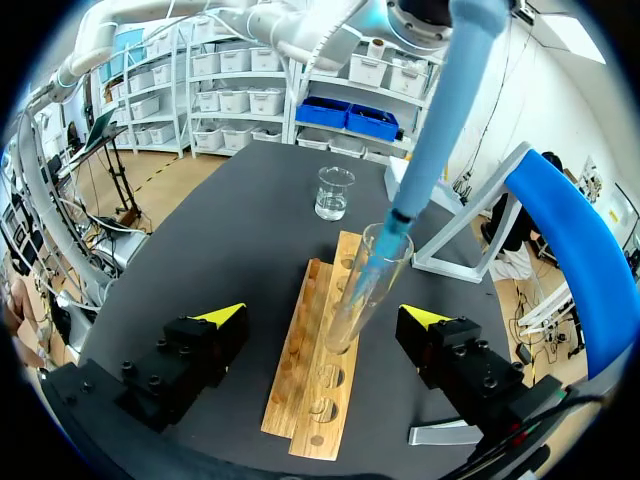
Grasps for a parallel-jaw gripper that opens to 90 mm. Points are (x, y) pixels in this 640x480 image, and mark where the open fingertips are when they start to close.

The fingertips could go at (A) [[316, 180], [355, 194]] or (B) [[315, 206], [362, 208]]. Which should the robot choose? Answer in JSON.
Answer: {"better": "A", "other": "misses"}

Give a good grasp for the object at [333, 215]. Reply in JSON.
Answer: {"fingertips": [[311, 185], [356, 194]]}

